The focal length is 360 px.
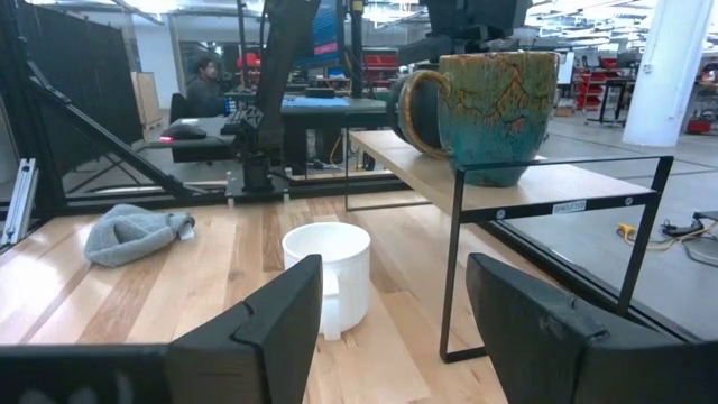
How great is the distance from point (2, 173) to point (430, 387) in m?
3.129

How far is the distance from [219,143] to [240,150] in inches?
12.46

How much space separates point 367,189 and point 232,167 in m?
0.422

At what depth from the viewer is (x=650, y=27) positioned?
13.283ft

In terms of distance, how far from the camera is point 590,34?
4520 mm

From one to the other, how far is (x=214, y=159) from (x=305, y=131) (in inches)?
10.85

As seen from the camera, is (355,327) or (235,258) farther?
(235,258)

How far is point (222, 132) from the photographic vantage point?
3.437ft

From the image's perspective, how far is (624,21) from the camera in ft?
14.479

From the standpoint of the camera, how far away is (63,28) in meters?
3.146

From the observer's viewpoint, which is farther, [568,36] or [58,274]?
[568,36]

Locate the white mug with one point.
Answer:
(328, 276)

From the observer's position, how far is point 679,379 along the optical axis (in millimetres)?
42

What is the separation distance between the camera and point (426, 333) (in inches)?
14.58

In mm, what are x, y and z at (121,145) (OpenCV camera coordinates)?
(-442, -108, 668)

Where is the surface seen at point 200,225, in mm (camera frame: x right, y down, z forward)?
(-277, 37, 629)

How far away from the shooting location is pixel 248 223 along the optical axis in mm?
635

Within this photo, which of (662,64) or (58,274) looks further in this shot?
(662,64)
